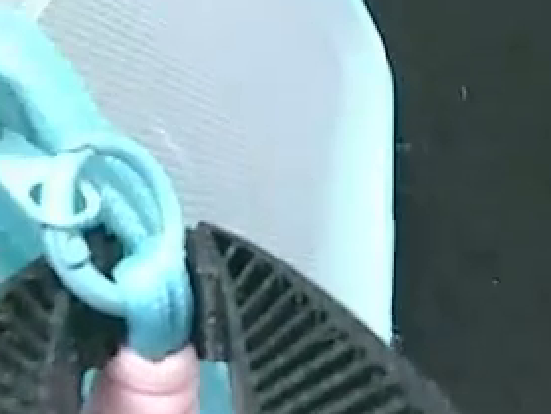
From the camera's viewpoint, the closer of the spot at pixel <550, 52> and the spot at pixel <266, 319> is the spot at pixel <266, 319>.
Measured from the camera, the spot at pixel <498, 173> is 30.8 centimeters away.
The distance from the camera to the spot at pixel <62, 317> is 11.3 centimeters.
